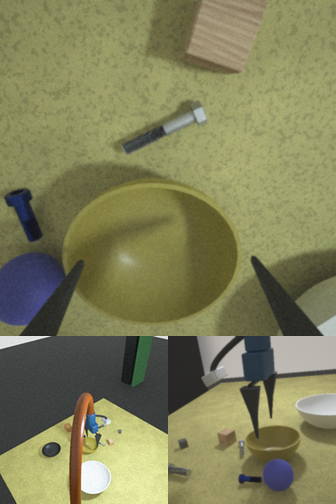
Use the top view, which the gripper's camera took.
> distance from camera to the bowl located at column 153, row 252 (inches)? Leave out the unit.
8.4
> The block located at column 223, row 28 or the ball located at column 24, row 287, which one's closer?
block
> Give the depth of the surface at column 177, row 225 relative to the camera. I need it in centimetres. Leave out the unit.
20.5
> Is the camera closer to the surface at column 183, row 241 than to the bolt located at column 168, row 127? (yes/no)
no
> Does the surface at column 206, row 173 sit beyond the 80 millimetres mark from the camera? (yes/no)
yes
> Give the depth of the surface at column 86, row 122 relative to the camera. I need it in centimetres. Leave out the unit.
17.7
